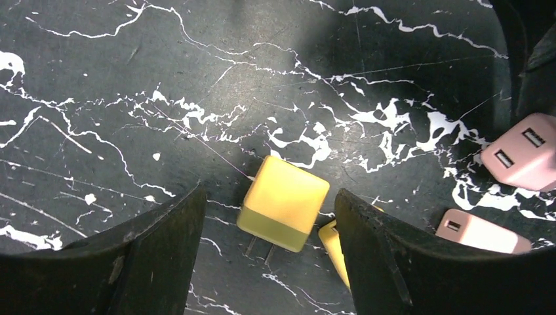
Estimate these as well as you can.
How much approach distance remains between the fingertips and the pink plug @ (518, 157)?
Around 23 mm forward.
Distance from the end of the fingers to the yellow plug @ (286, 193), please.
Distance is 13 mm.
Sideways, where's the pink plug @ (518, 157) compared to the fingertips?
Approximately 145 mm to the right.
